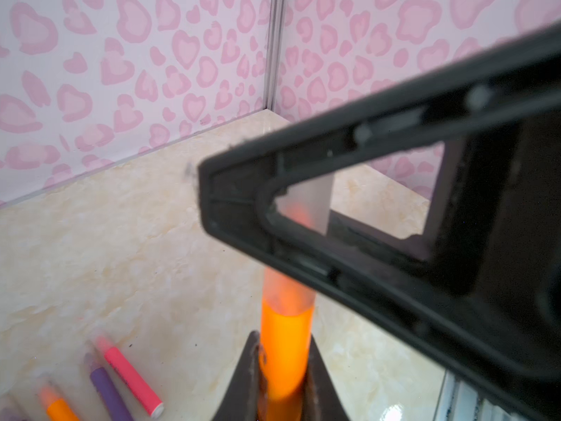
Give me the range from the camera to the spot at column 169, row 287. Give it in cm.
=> roughly 36.8 centimetres
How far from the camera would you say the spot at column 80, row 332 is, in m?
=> roughly 0.312 metres
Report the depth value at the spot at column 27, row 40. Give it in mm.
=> roughly 374 millimetres
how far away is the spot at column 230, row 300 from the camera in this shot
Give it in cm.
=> roughly 36.7 centimetres
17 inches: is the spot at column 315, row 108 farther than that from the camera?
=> yes
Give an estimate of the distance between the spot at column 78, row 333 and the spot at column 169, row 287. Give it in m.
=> roughly 0.118 metres
